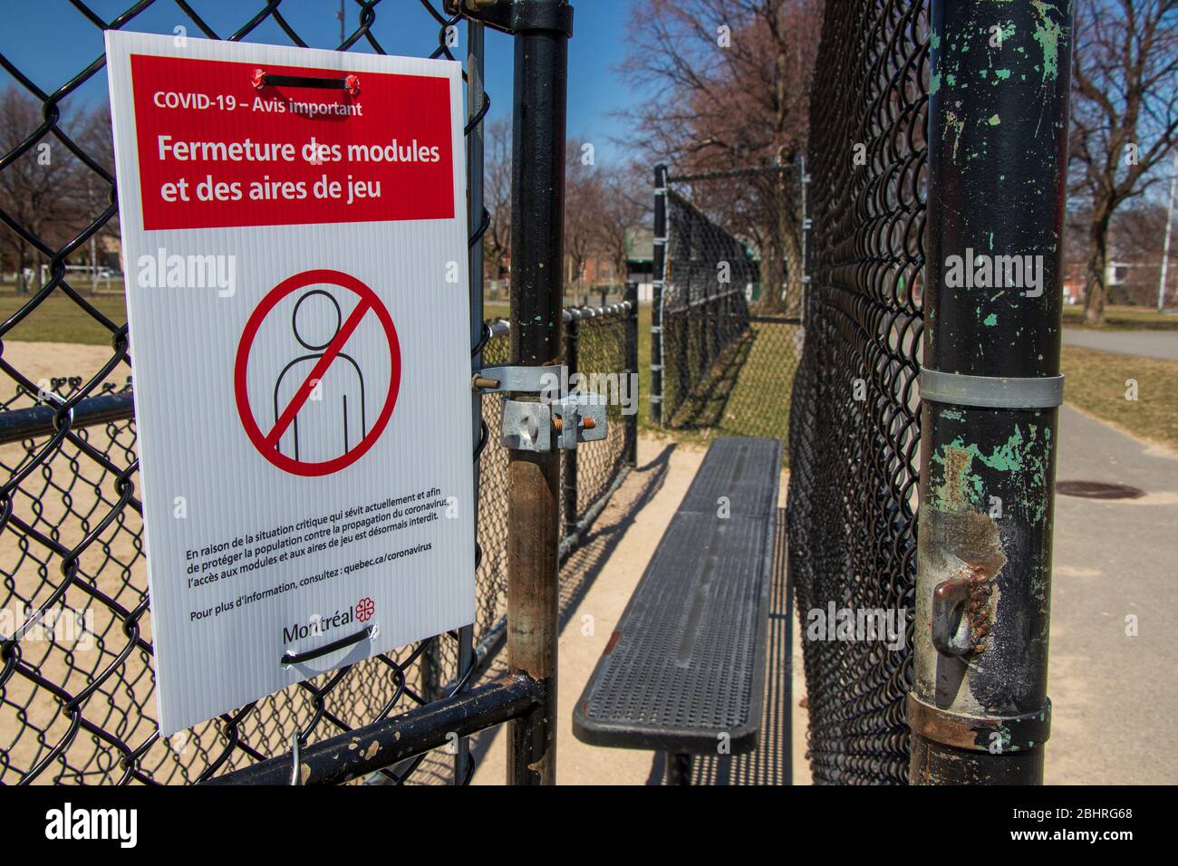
Need depth of the white plastic sign at pixel (294, 356) from the camera.
Answer: Around 86.6cm.
Which item takes up more length in the real world, the red banner on sign at pixel (289, 146) or the white plastic sign at pixel (294, 356)?
Answer: It's the white plastic sign.
From this vantage point, how far off is the gate latch at pixel (545, 410)?
Answer: Depth: 98.0cm.
Determine whether the white plastic sign at pixel (294, 356) is narrower than 10cm.
Answer: Nope
